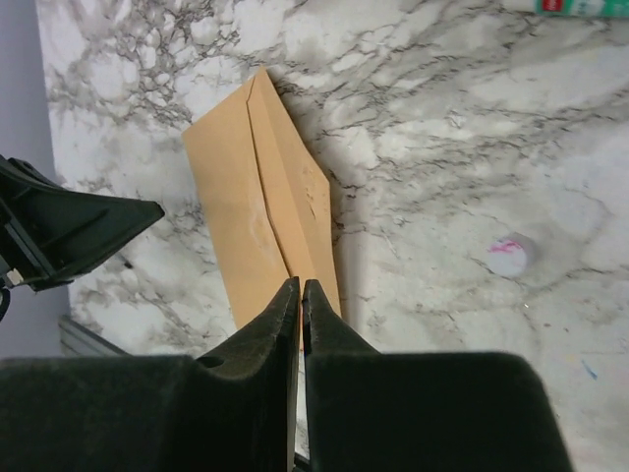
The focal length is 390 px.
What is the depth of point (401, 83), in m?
0.23
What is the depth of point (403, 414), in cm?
3.1
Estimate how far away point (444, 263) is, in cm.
23.4
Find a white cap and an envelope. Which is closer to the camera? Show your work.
White cap: pixel (512, 255), depth ≈ 19.1 cm
Envelope: pixel (262, 189), depth ≈ 31.8 cm
Compare the depths: 19.1 < 31.8
Closer to the camera: white cap
